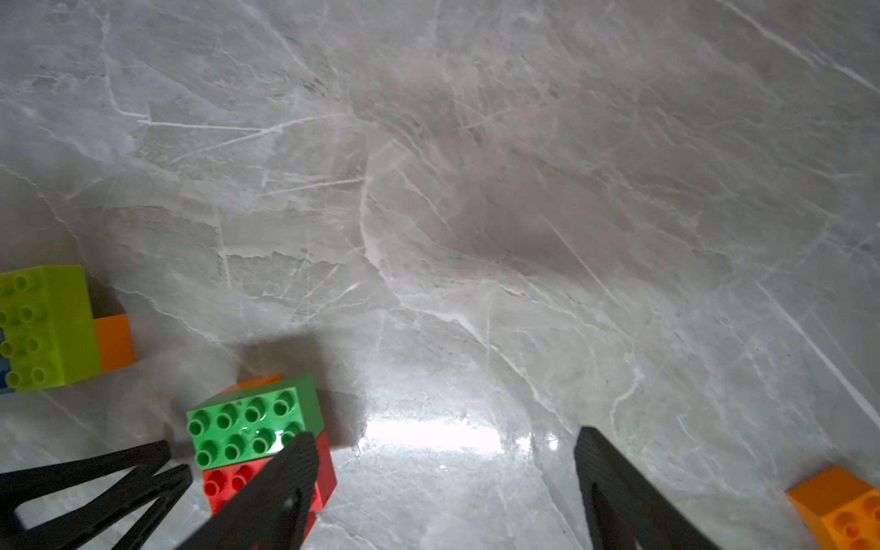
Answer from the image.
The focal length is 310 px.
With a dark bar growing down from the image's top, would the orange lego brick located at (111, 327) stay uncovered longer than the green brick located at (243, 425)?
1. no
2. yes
1
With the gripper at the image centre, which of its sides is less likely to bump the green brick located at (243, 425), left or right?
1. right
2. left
1
